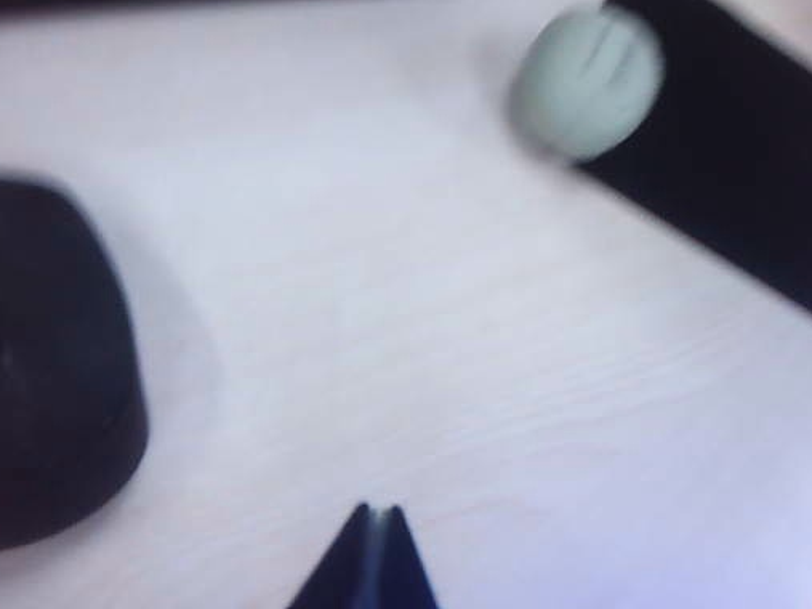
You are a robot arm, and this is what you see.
Query: Am I, at my fingertips, closer than 20 cm to the black mouse? Answer yes or no.
Result: Yes
